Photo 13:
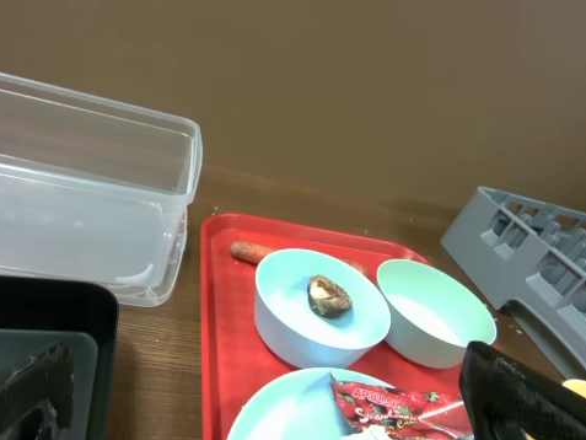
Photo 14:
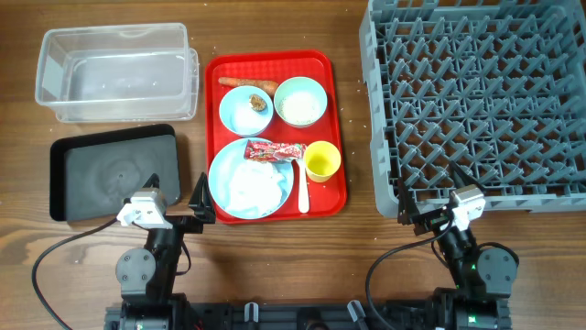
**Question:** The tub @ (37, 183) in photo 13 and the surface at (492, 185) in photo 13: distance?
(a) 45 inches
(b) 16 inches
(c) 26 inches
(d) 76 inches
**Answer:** (c)

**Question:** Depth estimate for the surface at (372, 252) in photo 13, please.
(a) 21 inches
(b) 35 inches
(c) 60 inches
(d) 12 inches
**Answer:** (a)

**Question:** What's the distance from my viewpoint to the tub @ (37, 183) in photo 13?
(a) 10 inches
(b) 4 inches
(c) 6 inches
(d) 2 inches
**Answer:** (a)

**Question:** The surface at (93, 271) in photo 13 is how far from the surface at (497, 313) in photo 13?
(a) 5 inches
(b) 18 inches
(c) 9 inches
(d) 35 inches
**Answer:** (b)

